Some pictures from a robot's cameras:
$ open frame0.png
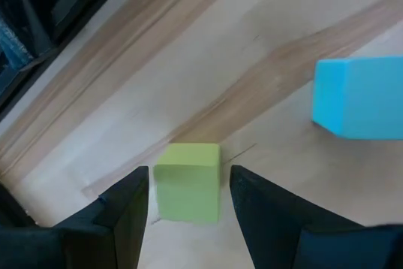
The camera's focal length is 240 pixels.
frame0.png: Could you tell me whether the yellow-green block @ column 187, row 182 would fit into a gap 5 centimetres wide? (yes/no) yes
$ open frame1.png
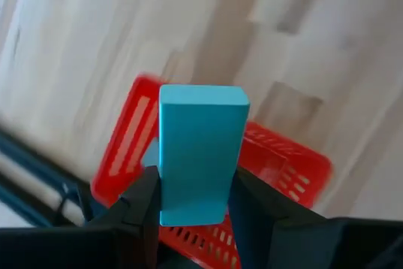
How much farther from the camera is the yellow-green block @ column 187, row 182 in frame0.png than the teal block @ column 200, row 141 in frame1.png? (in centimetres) 2.5
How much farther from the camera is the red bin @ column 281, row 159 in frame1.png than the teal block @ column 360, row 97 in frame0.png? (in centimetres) 12.9
